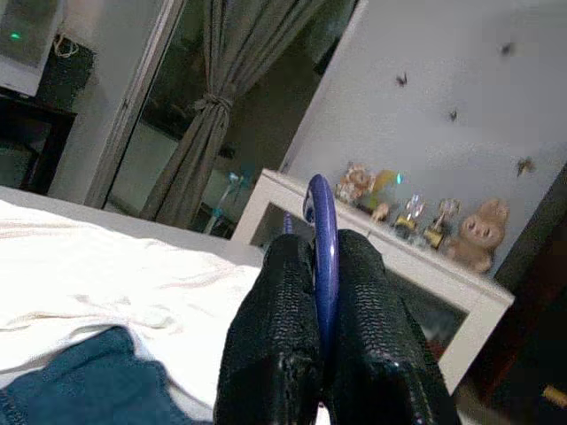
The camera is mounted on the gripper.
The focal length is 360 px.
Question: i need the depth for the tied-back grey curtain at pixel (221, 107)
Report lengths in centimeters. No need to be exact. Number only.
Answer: 146

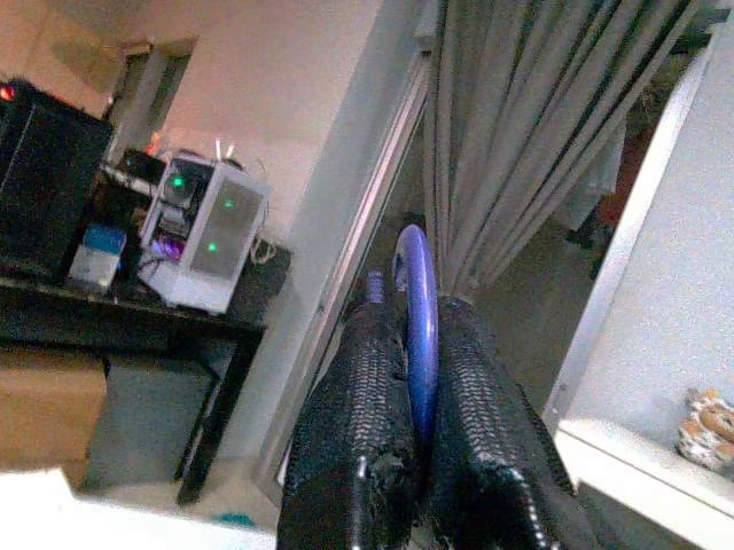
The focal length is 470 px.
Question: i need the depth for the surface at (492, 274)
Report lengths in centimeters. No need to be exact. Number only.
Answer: 129

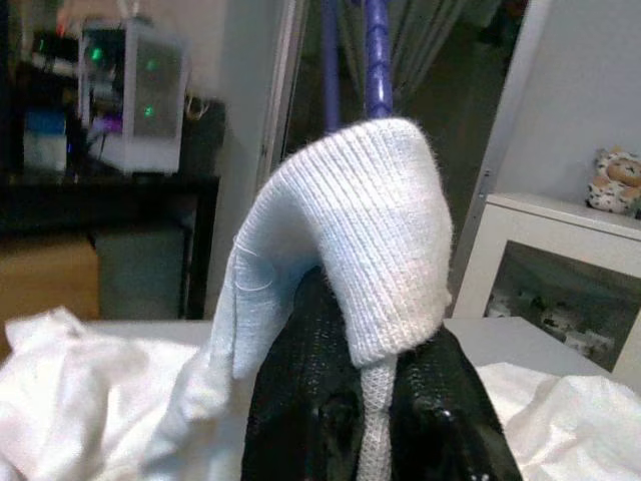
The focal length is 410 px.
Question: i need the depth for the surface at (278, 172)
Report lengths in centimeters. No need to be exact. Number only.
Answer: 7

